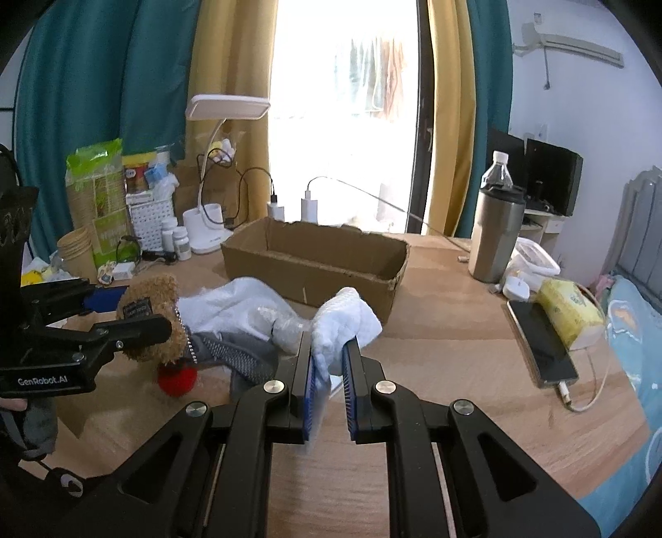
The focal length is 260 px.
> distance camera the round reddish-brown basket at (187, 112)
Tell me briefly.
This photo doesn't show any round reddish-brown basket.
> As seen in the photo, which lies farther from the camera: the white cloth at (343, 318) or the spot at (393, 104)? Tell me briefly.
The spot at (393, 104) is deeper.
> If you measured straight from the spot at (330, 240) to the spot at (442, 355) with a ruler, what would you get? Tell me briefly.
Roughly 248 millimeters in a straight line.
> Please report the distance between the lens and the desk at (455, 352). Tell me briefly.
263 millimeters from the camera.
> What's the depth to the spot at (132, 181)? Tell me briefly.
The depth is 384 millimeters.
